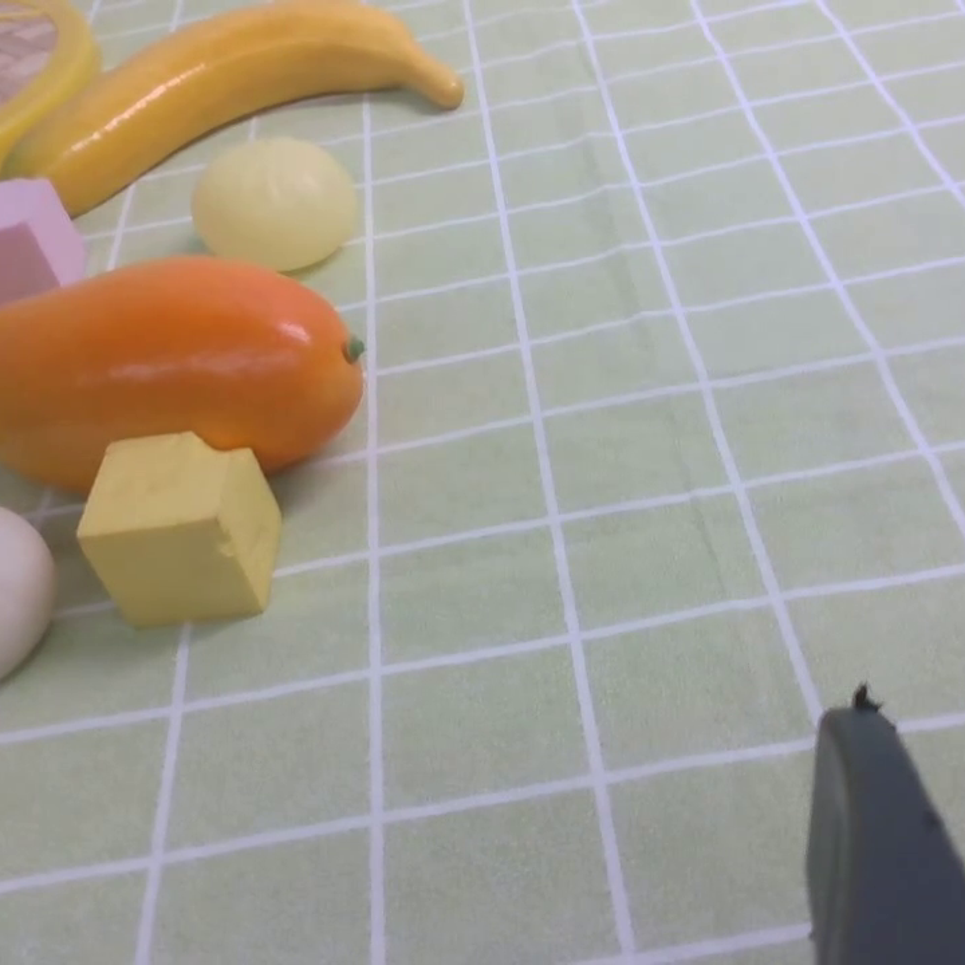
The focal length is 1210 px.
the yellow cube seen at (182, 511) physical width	5 centimeters
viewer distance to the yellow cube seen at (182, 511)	30 centimeters
